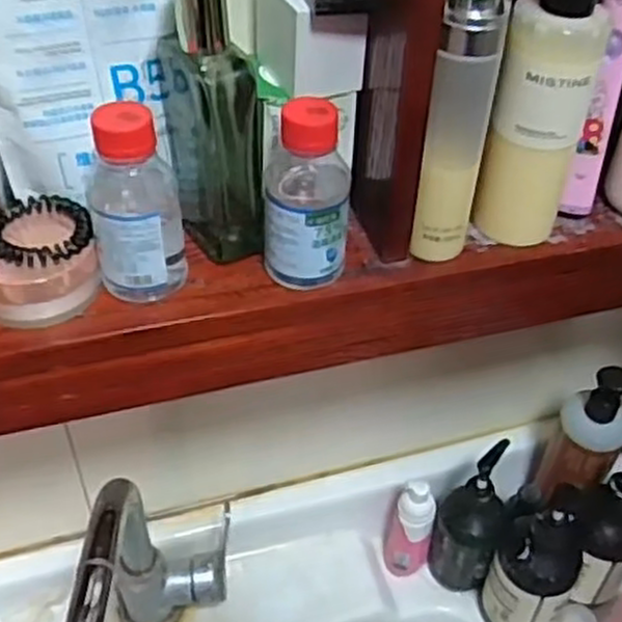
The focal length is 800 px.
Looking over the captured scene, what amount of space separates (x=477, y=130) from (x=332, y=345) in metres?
0.149

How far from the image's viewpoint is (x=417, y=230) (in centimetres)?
45.7

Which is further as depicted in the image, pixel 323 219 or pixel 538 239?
pixel 538 239

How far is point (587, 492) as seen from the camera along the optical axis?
71.8 centimetres

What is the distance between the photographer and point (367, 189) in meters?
0.478

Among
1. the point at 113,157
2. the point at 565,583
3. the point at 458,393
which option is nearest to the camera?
the point at 113,157

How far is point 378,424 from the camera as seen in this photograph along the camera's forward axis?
0.847 metres

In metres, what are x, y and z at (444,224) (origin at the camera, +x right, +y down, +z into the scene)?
(0.076, -0.049, 0.453)

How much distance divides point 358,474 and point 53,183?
18.45 inches

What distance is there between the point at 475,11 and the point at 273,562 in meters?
0.544

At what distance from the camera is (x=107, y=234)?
1.357 feet

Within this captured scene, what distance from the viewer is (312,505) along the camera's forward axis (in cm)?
77.6

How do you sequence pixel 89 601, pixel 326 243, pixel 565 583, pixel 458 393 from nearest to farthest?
1. pixel 326 243
2. pixel 89 601
3. pixel 565 583
4. pixel 458 393

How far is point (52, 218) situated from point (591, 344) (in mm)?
602

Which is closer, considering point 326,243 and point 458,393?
point 326,243

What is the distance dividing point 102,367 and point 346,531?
1.395 feet

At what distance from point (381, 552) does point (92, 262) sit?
0.490 m

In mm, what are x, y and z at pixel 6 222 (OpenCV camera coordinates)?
(-158, -46, 432)

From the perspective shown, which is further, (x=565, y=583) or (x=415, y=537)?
(x=415, y=537)

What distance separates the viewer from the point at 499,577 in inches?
27.48

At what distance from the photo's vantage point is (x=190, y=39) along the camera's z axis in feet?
1.279

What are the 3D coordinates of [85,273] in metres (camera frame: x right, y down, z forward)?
(-0.116, -0.019, 0.427)

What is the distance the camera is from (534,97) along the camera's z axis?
0.419 metres
